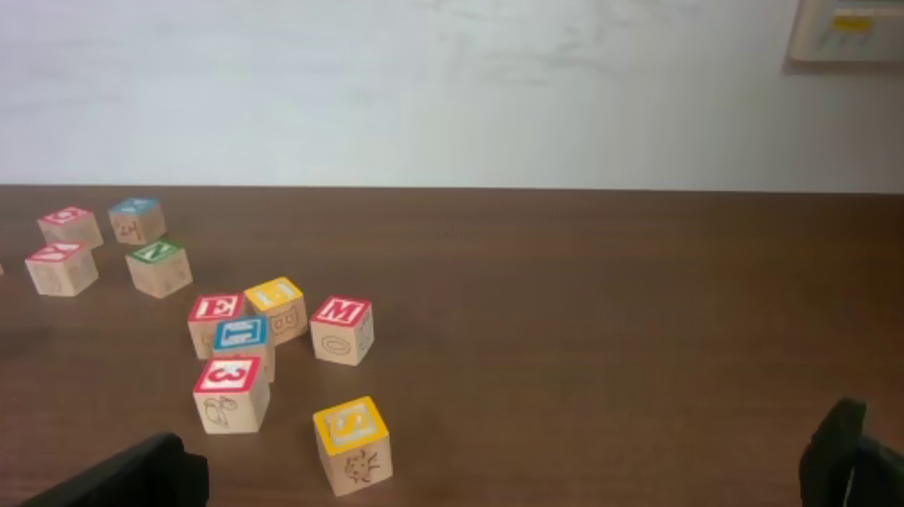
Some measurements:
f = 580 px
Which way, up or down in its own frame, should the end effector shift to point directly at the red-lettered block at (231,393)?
Down.
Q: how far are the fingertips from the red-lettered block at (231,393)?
25.4 centimetres.
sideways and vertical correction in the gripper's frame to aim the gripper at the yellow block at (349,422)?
6.4 centimetres to the left, then 12.5 centimetres down.
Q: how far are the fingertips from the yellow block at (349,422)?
21.1 centimetres.
